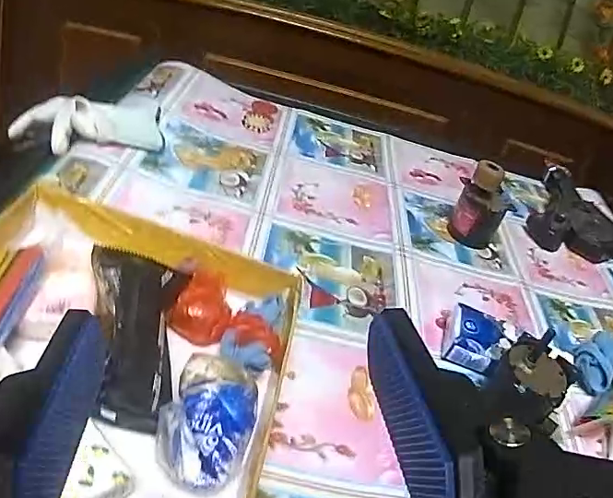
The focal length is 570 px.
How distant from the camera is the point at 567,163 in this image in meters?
1.524

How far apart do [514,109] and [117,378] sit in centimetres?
138.5

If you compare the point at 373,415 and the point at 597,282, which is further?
the point at 597,282

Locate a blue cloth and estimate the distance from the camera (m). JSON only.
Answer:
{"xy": [600, 362], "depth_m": 0.457}

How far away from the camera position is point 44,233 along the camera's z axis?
0.429 m

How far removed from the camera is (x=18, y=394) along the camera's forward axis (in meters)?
0.083

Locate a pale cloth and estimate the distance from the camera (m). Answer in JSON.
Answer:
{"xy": [98, 123], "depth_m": 0.549}

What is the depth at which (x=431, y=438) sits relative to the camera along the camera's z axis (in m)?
0.087

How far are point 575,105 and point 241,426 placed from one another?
146.1cm

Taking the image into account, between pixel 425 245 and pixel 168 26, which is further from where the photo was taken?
pixel 168 26

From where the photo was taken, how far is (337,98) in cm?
144.4

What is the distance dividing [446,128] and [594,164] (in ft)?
1.606

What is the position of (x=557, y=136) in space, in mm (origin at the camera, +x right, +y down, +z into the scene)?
(718, -294, 1481)

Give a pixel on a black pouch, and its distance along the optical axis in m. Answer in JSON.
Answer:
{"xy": [135, 335], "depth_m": 0.339}

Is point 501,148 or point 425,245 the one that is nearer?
point 425,245

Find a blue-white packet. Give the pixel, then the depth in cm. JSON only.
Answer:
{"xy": [476, 339], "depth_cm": 45.5}

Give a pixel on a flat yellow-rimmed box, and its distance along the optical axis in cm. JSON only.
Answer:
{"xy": [160, 238], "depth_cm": 43.1}

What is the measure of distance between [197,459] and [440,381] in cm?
24.0

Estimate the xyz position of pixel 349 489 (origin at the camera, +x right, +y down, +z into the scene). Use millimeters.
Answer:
(31, 154, 341)

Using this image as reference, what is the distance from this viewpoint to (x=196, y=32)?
1368mm

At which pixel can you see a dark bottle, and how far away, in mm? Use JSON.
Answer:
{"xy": [476, 206], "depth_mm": 604}

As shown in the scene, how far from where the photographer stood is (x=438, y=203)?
2.265 feet

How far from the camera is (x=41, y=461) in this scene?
0.254 ft
